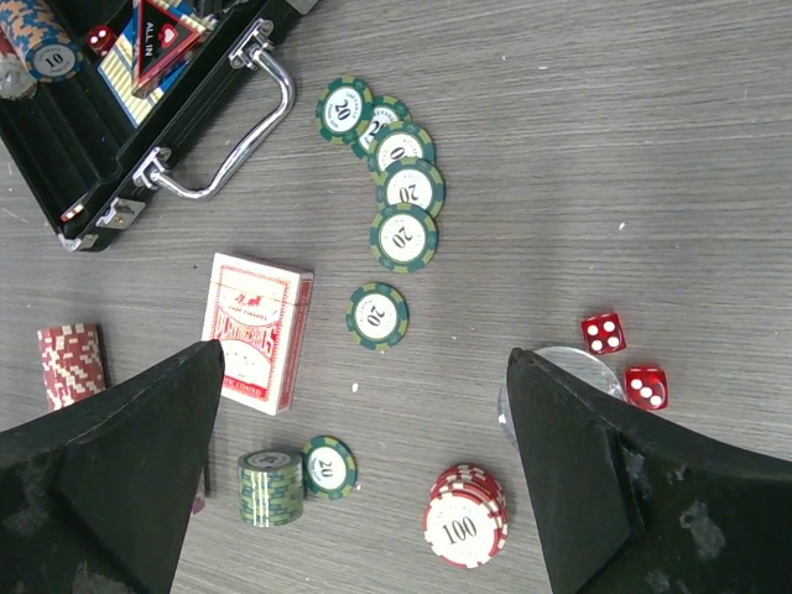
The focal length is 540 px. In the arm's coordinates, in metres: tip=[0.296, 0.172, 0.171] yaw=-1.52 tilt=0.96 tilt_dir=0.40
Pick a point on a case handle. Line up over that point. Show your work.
Case handle: pixel (250, 56)
Spot straight below the gripper: (493, 329)
Offset right in the image ≈ -0.133 m
Offset up in the image ≈ 0.158 m
Image right, in the arm's axes = (cos(yaw), sin(yaw)) = (cos(-1.52), sin(-1.52)) = (0.051, -0.999)
Image up, in the arm's axes = (-sin(yaw), cos(yaw)) = (0.999, 0.051)
Move = offset right · image right + offset up · image up = -0.133 · (0.051, -0.999) + 0.158 · (0.999, 0.051) = (0.151, 0.141) m
Goal = tip + move = (0.296, 0.172) + (0.151, 0.141) = (0.447, 0.313) m
Length of the move = √(0.151² + 0.141²) = 0.207 m
Lined up before the move (within 0.02 m)? 0.207 ≥ 0.02, so no
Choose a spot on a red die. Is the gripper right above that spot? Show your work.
Red die: pixel (644, 378)
Spot straight below the gripper: (493, 329)
Offset right in the image ≈ 0.073 m
Offset up in the image ≈ -0.021 m
Image right, in the arm's axes = (cos(yaw), sin(yaw)) = (cos(-1.52), sin(-1.52)) = (0.051, -0.999)
Image up, in the arm's axes = (-sin(yaw), cos(yaw)) = (0.999, 0.051)
Move = offset right · image right + offset up · image up = 0.073 · (0.051, -0.999) + (-0.021) · (0.999, 0.051) = (-0.017, -0.074) m
Goal = tip + move = (0.296, 0.172) + (-0.017, -0.074) = (0.279, 0.098) m
Length of the move = √((-0.017)² + (-0.074)²) = 0.076 m
Lined up (within 0.02 m)? 0.076 ≥ 0.02, so no
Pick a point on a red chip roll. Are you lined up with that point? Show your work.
Red chip roll: pixel (72, 359)
Spot straight below the gripper: (493, 329)
Offset right in the image ≈ -0.302 m
Offset up in the image ≈ -0.029 m
Image right, in the arm's axes = (cos(yaw), sin(yaw)) = (cos(-1.52), sin(-1.52)) = (0.051, -0.999)
Image up, in the arm's axes = (-sin(yaw), cos(yaw)) = (0.999, 0.051)
Move = offset right · image right + offset up · image up = -0.302 · (0.051, -0.999) + (-0.029) · (0.999, 0.051) = (-0.044, 0.300) m
Goal = tip + move = (0.296, 0.172) + (-0.044, 0.300) = (0.252, 0.472) m
Length of the move = √((-0.044)² + 0.300²) = 0.303 m
Lined up (within 0.02 m)? 0.303 ≥ 0.02, so no
